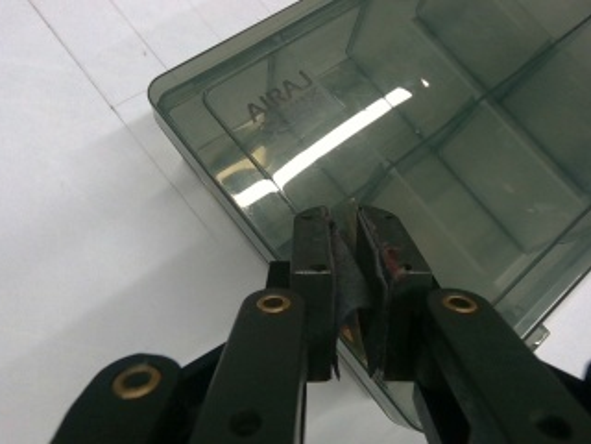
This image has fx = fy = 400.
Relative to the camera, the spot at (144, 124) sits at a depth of 0.173 m.
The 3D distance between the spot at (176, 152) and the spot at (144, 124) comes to 0.019 m.
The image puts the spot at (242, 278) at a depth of 0.158 m.
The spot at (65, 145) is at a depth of 0.166 m.
